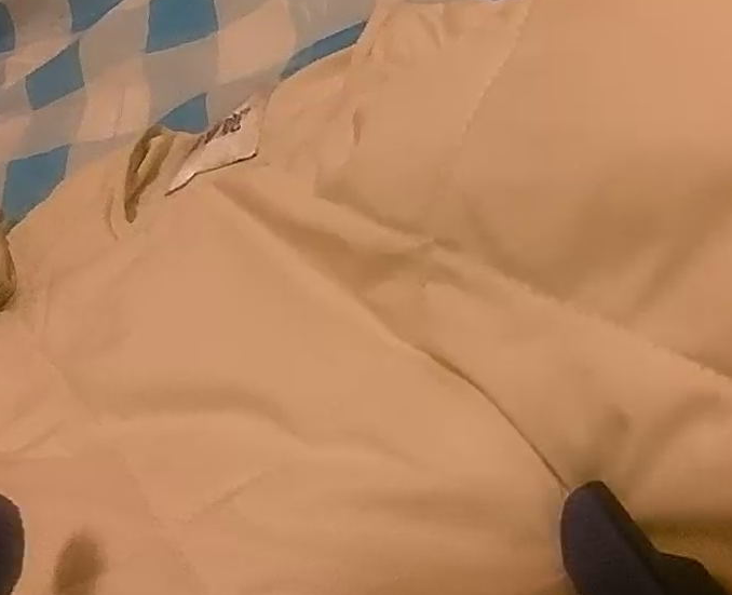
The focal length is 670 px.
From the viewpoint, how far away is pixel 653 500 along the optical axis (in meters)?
0.115

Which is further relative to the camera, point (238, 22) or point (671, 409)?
point (238, 22)

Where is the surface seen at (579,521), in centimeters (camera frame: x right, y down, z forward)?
(3.8, 3.9, 11.0)

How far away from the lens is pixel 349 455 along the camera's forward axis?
0.493 ft

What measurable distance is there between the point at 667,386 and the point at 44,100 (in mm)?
484

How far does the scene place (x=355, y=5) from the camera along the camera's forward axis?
35.8 centimetres

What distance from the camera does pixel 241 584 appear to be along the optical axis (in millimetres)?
136

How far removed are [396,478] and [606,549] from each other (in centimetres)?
5.3

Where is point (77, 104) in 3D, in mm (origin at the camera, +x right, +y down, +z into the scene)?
(-206, -142, 439)

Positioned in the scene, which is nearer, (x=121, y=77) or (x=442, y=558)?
(x=442, y=558)

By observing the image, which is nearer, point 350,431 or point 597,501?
point 597,501

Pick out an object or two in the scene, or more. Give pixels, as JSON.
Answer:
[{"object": "jacket", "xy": [505, 346]}]

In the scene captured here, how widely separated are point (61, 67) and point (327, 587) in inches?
18.83

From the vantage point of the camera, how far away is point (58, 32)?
500 millimetres

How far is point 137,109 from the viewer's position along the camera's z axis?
0.416 meters

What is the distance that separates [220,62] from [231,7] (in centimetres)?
5.0

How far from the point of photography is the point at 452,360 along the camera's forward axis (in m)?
0.156

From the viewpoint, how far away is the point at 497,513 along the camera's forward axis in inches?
5.08
